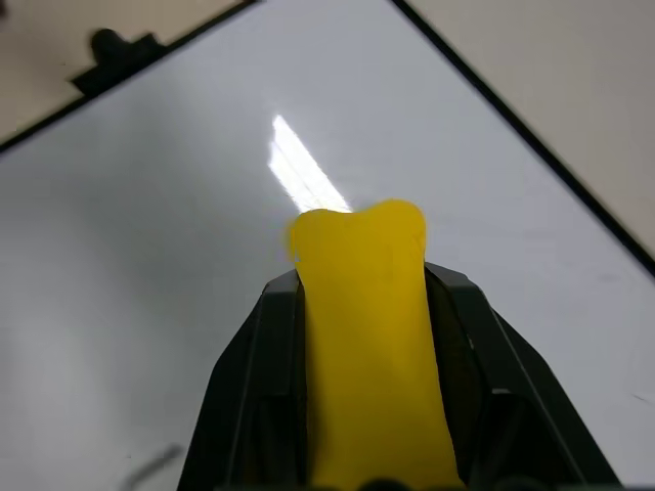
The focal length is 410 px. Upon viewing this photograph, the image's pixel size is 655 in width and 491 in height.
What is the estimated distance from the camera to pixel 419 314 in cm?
8.3

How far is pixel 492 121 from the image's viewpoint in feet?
0.43

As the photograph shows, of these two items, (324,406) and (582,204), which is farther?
(582,204)

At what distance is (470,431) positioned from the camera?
0.06 meters

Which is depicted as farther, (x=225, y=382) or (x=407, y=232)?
(x=407, y=232)

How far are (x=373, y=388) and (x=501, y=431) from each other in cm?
2.3

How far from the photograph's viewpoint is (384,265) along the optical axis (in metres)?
0.09

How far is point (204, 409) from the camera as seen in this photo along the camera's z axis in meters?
0.06

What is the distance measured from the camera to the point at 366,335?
0.08m

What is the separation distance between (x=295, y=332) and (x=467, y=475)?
1.47 inches

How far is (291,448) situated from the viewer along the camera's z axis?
0.205 ft

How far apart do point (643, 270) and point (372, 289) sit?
90 millimetres

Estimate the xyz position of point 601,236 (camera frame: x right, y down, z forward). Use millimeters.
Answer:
(84, -3, 120)

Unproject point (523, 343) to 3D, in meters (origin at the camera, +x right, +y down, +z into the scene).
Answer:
(0.034, 0.017, 0.068)

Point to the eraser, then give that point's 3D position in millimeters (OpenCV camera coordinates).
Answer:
(358, 246), at (8, 0, 91)

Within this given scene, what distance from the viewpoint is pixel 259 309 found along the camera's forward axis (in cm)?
7.9

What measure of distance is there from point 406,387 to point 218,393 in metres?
0.04

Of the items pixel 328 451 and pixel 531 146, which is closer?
pixel 328 451
